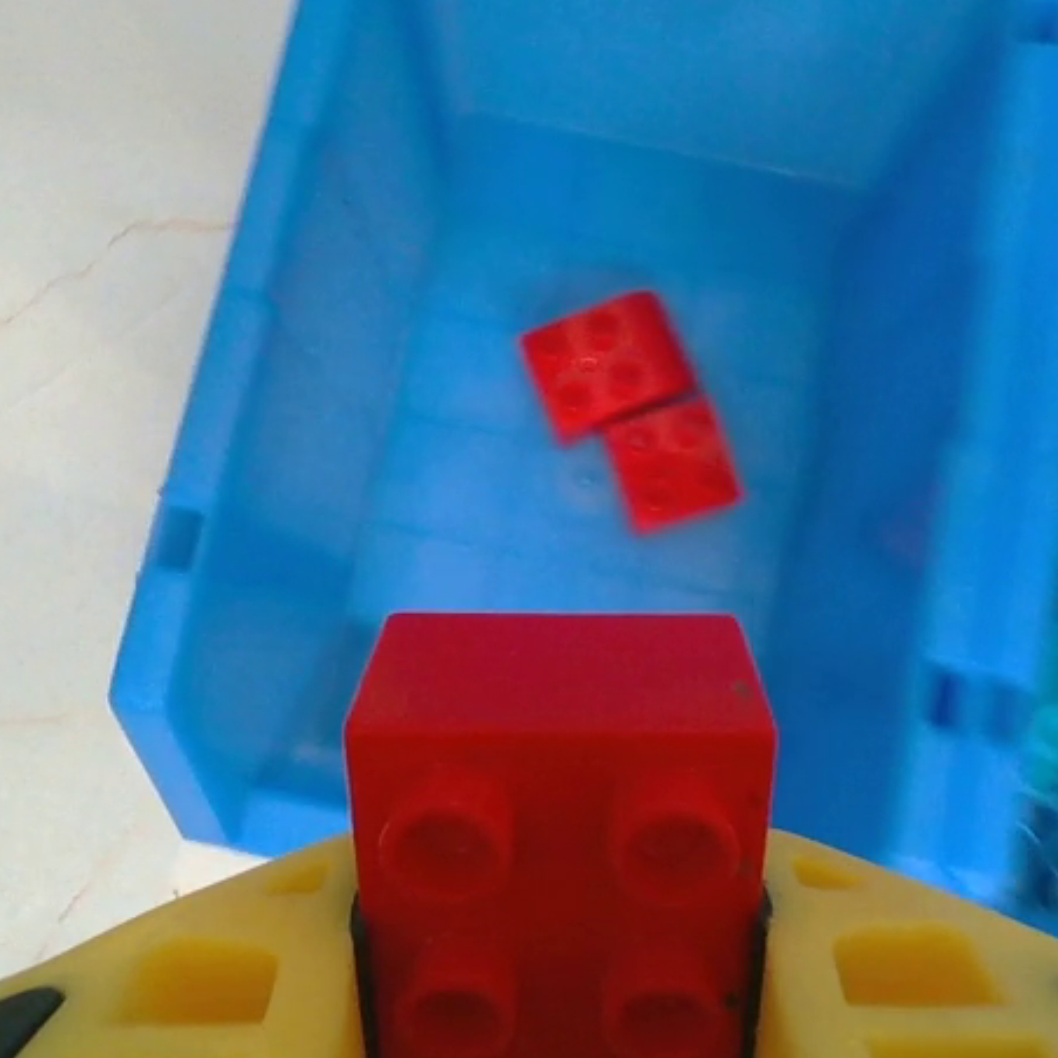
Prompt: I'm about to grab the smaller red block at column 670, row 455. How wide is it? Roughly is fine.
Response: About 3 centimetres, judging by the image.

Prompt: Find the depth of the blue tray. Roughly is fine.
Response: It's 18 centimetres away.

